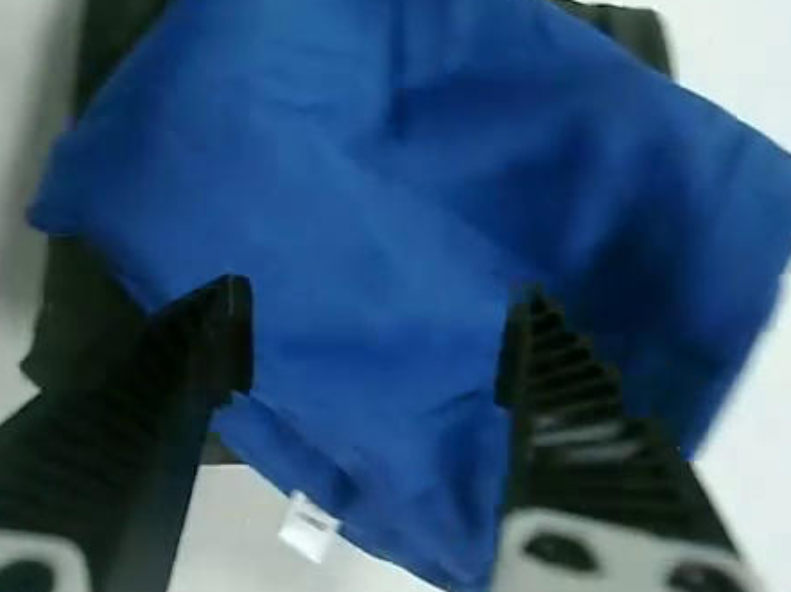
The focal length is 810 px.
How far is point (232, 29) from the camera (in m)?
0.203
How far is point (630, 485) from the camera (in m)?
0.085
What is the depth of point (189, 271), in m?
0.189
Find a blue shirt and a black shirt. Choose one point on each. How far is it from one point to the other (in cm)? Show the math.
Blue shirt: pixel (422, 208), depth ≈ 21.6 cm
Black shirt: pixel (103, 27), depth ≈ 22.3 cm
Difference across the image ≈ 10.0 cm
Depth difference = 22.3 - 21.6 = 0.7 cm
Total distance = √(difference across the image² + depth difference²) = √(10.0² + 0.7²) = 10.0 cm
